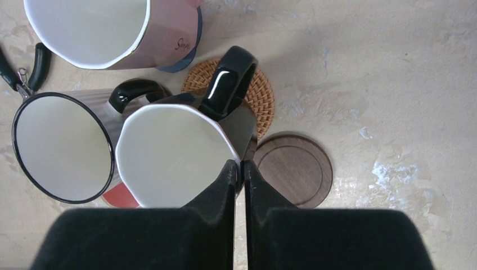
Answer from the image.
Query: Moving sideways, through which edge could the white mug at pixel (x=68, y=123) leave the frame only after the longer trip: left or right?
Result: right
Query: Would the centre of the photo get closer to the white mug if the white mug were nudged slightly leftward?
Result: no
